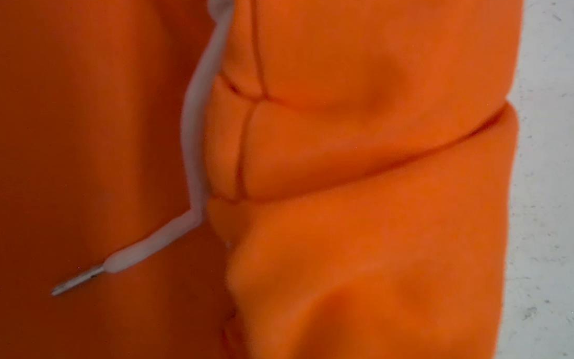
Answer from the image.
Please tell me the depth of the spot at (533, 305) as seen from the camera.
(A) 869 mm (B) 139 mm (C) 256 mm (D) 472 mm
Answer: (B) 139 mm
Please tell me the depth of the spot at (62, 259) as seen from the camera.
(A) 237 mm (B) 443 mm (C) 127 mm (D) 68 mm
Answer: (C) 127 mm
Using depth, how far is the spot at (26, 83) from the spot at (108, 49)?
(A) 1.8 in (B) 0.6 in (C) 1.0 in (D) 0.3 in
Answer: (C) 1.0 in
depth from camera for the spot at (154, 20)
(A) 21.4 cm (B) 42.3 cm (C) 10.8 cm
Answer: (C) 10.8 cm
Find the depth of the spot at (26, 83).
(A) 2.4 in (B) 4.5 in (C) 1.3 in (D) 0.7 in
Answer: (B) 4.5 in
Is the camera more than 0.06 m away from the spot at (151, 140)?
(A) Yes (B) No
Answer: (A) Yes
